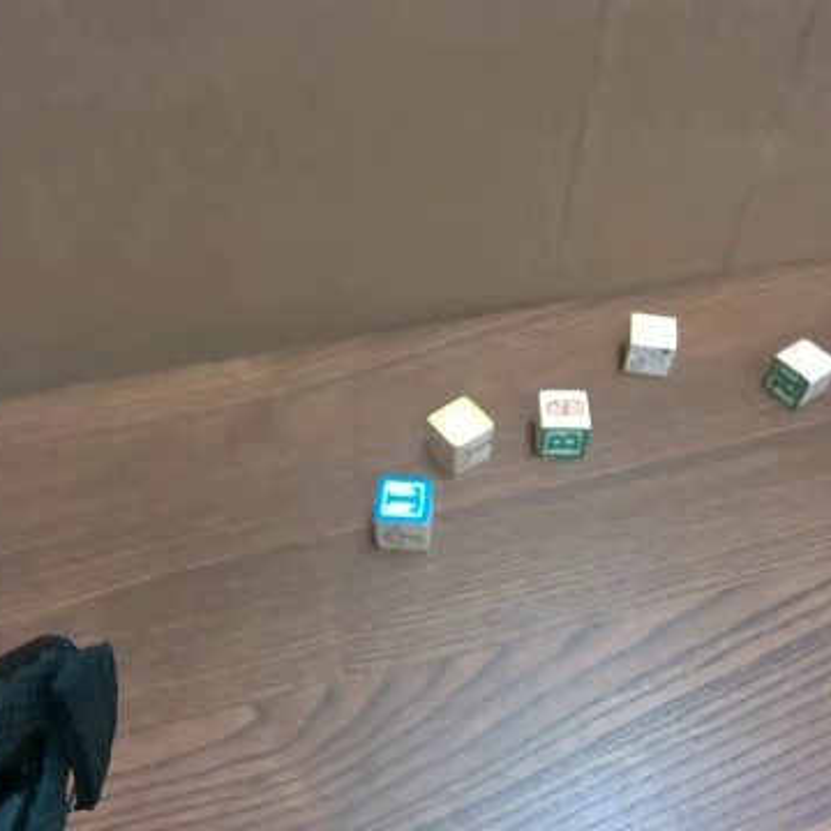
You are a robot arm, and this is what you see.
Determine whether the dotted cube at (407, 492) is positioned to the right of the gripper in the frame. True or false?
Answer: false
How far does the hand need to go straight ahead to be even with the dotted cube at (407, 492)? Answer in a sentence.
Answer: Projected onto the approach axis, the distance from the fingertips to the dotted cube at (407, 492) comes to 11.4 in.
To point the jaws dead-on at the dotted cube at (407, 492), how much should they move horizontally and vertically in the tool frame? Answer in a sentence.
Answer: To line the gripper up with the dotted cube at (407, 492) in its own frame, it should move 0.9 in left and 6.0 in down.
